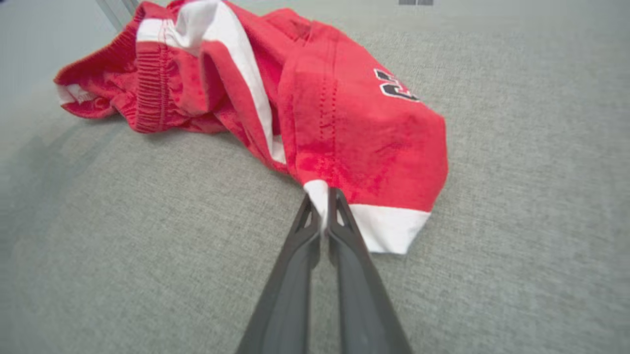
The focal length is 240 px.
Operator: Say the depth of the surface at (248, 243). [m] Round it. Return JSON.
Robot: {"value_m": 0.12}
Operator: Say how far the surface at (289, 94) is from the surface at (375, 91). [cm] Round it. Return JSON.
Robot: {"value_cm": 4}
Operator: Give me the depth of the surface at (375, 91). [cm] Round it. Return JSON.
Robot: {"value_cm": 10}
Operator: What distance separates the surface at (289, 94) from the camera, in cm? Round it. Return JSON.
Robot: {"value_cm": 11}
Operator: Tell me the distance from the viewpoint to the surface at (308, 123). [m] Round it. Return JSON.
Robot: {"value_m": 0.11}
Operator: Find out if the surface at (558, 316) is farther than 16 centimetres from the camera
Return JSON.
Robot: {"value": false}
